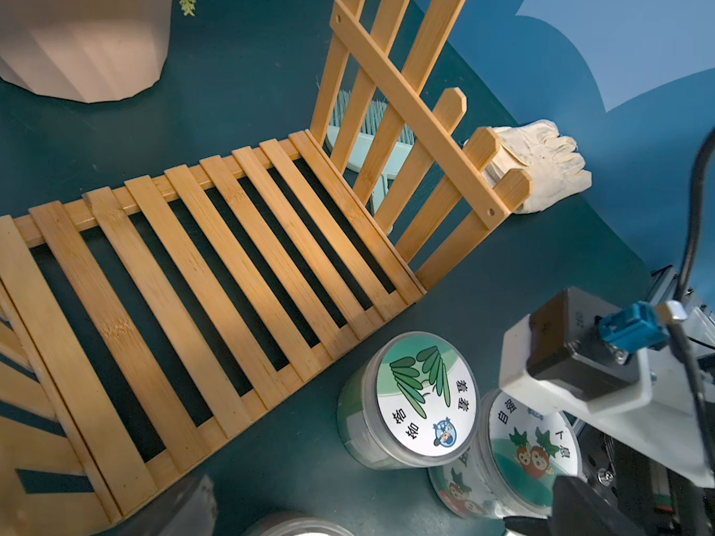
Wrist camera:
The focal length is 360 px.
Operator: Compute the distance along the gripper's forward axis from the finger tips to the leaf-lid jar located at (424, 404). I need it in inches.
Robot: Still 4.3 in.
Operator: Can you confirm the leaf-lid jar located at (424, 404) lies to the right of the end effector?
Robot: yes
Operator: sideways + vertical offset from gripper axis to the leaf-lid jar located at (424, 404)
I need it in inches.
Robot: You'd move 1.1 in right and 3.2 in down.
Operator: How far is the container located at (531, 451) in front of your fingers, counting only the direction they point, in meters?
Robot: Still 0.102 m.
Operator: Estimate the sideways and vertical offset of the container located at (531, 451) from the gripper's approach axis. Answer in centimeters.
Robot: The gripper should go 10.0 cm right and 11.2 cm down.
